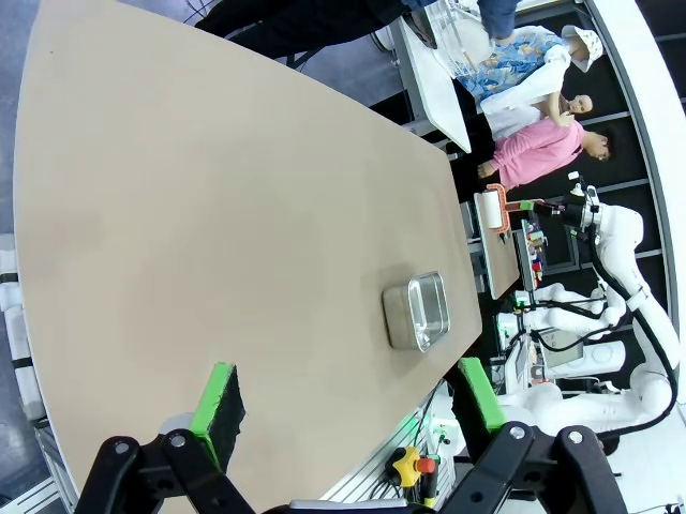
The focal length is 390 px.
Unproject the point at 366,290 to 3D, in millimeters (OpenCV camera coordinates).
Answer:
(37, 44, 609)

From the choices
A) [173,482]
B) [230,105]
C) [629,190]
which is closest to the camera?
[173,482]

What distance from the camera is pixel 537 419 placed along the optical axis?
870 millimetres

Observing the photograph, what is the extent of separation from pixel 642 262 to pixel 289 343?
442.2 centimetres

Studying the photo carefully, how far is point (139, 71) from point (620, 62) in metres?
4.691

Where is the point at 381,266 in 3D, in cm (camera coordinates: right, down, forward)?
(6.7, 0.6, 66.6)

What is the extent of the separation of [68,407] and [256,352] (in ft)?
0.680

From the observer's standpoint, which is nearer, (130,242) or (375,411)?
(130,242)

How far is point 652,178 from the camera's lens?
3.093m

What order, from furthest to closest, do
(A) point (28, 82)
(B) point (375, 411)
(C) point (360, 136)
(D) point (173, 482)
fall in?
(C) point (360, 136)
(B) point (375, 411)
(A) point (28, 82)
(D) point (173, 482)

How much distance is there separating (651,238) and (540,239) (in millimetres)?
1326

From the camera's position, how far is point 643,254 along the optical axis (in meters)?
3.309

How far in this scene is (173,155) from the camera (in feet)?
1.131

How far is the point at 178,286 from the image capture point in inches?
13.01

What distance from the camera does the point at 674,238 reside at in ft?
9.508

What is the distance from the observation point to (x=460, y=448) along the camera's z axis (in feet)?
3.416

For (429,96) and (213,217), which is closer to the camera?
(213,217)

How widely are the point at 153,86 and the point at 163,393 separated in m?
0.293

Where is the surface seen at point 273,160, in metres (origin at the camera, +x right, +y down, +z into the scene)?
(-0.086, -0.130, 0.475)

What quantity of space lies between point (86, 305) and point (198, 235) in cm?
13.6

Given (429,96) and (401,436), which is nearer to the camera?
(401,436)

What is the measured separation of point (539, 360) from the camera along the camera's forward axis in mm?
2819

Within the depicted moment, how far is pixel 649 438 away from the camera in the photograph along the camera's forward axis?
262.1 centimetres
